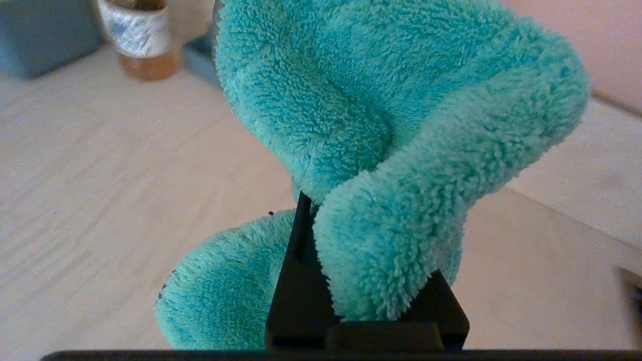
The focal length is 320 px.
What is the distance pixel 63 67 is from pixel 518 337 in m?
0.583

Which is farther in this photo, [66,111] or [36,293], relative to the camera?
[66,111]

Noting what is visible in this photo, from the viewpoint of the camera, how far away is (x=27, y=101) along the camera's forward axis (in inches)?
13.16

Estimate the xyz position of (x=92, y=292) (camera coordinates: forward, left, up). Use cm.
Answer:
(23.5, 16.8, -8.1)

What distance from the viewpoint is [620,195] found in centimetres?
39.6

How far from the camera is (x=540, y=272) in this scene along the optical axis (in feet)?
1.242

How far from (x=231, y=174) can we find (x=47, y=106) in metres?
0.208

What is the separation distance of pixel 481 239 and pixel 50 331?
1.356ft

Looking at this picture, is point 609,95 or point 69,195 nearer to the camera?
point 69,195

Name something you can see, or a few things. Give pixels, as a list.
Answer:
- cloth [381, 151]

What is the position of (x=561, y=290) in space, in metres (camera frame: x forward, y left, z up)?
(0.369, -0.275, -0.125)

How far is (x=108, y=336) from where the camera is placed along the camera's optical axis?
0.719ft

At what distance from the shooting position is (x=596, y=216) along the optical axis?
0.426 metres

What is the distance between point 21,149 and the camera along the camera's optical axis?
0.973 ft

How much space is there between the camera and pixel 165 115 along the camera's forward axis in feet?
1.199

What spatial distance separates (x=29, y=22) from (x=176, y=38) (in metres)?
0.140

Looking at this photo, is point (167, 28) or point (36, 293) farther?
point (167, 28)

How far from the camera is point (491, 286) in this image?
354 millimetres
